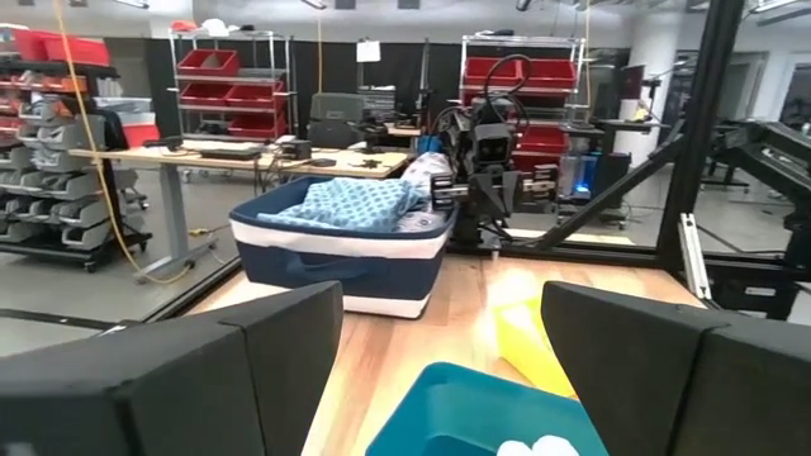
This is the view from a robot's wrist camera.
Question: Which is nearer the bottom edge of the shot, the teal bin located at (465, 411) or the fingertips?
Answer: the teal bin located at (465, 411)

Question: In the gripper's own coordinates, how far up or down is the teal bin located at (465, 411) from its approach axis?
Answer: down: 0.200 m

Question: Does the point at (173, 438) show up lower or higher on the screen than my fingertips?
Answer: lower

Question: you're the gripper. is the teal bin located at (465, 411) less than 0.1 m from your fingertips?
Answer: no

